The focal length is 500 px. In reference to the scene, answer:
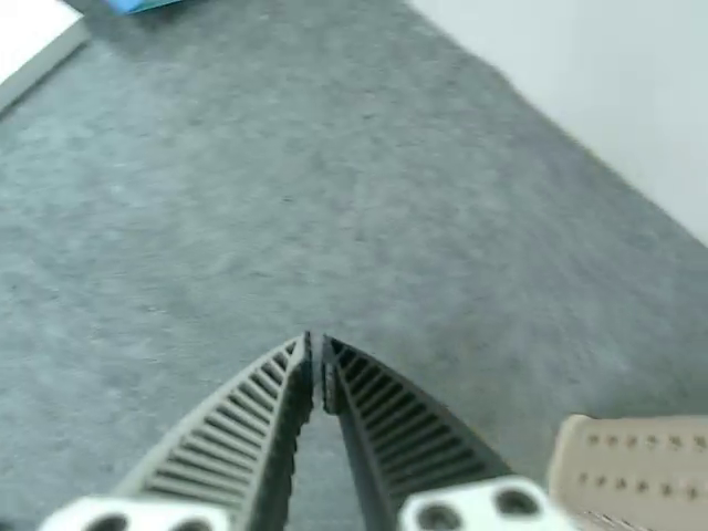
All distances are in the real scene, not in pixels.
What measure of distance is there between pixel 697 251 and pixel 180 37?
0.477 meters

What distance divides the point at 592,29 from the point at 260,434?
41.0 cm

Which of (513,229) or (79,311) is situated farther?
(513,229)

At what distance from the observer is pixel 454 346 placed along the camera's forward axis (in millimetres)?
360

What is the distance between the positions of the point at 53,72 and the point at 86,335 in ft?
0.607

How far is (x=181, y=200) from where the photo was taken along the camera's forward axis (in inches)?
13.35

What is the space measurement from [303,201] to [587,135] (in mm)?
273

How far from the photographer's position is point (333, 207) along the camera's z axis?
0.368m

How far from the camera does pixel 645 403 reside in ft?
1.274

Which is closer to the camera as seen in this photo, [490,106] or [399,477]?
[399,477]

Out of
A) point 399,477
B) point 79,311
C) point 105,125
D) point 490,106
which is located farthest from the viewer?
point 490,106

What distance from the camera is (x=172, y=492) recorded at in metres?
0.080

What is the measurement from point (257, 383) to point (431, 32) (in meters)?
0.423

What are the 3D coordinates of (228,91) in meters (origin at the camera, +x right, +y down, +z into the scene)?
(-0.092, -0.131, 0.375)

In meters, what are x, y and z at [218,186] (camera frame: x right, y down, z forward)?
(-0.093, -0.056, 0.350)

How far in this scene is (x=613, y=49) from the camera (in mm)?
386

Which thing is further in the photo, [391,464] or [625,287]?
[625,287]

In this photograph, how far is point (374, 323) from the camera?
349 millimetres

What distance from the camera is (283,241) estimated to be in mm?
350

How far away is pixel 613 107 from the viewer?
0.422m

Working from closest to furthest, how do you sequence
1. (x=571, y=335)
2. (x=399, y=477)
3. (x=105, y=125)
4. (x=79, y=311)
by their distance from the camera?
1. (x=399, y=477)
2. (x=79, y=311)
3. (x=105, y=125)
4. (x=571, y=335)

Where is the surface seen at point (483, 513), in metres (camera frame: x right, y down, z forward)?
(0.019, 0.035, 0.071)

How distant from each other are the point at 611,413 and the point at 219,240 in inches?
12.38
